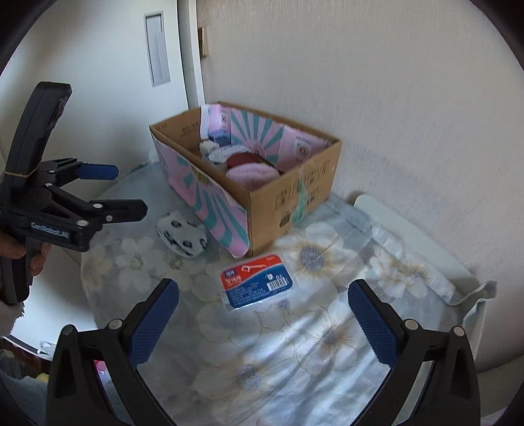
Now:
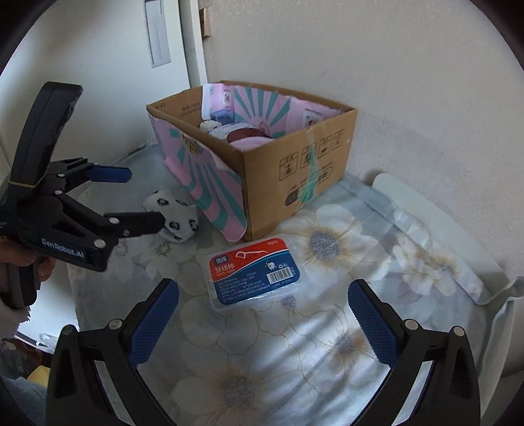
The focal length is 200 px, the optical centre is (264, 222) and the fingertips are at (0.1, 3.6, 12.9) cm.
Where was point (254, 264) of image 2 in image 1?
[256, 275]
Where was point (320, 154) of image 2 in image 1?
[308, 183]
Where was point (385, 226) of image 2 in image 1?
[364, 240]
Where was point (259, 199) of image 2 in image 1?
[259, 224]
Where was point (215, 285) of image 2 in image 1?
[227, 293]
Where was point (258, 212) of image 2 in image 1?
[259, 234]
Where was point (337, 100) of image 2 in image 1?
[325, 129]
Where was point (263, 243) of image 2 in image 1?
[263, 259]
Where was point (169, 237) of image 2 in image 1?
[182, 253]
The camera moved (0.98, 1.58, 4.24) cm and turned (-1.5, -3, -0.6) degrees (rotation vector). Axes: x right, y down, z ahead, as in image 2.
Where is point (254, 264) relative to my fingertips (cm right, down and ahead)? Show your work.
Match in image 1: (256, 275)
Lens distortion: small
Corrected for the turn = (256, 275) rotated by (1.5, 3, 0.6) degrees = (266, 269)
Parallax in x = 266 - 254 = 12 px
Pixels from centre = 266 - 264 = 2 px
Depth = (focal length * move right - pixels from centre * move ahead) / parallax = (200 * 0.98 - 2 * 4.24) / 12 = (196 - 8.48) / 12 = 187.52 / 12 = 15.6 cm
Right of the camera = (x - centre x) * depth / focal length = (254 - 264) * 15.6 / 200 = -0.8 cm
Down from the camera = (y - centre y) * depth / focal length = (264 - 222) * 15.6 / 200 = 3.3 cm
From the fingertips = (right, down, depth) - fingertips = (-0.8, 3.3, 15.6) - (0.1, 3.6, 12.9) = (-0.9, -0.3, 2.7) cm
Would closing now pinch that exact spot? no
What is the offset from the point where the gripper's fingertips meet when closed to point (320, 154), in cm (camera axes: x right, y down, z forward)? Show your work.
Match in image 1: (308, 183)
Lens distortion: too large to triangulate
Estimated depth: about 17.9 cm
Right of the camera: about 5.4 cm
Down from the camera: about -6.6 cm
From the fingertips = (right, down, depth) - fingertips = (5.4, -6.6, 17.9) - (0.1, 3.6, 12.9) = (5.3, -10.2, 5.0) cm
Would closing now pinch that exact spot? no
